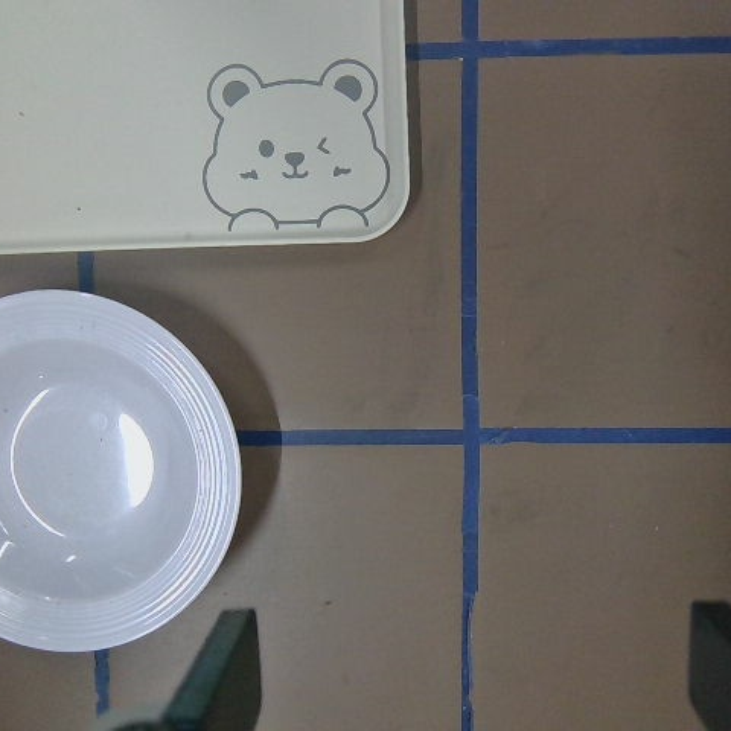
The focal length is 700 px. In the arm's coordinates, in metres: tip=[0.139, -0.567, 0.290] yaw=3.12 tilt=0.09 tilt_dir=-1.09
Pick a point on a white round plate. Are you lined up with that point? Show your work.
White round plate: pixel (84, 468)
Where the gripper would land: (458, 449)
Gap right in the image ≈ -0.240 m
Gap up in the image ≈ -0.009 m
Image right, in the arm's axes = (cos(yaw), sin(yaw)) = (cos(3.12), sin(3.12)) = (-1.000, 0.022)
Image up, in the arm's axes = (-sin(yaw), cos(yaw)) = (-0.022, -1.000)
Move = gap right · image right + gap up · image up = -0.240 · (-1.000, 0.022) + (-0.009) · (-0.022, -1.000) = (0.240, 0.004) m
Goal = tip + move = (0.139, -0.567) + (0.240, 0.004) = (0.379, -0.563) m
Distance to move = √(0.240² + 0.004²) = 0.240 m
Lined up (within 0.02 m)? 0.240 ≥ 0.02, so no
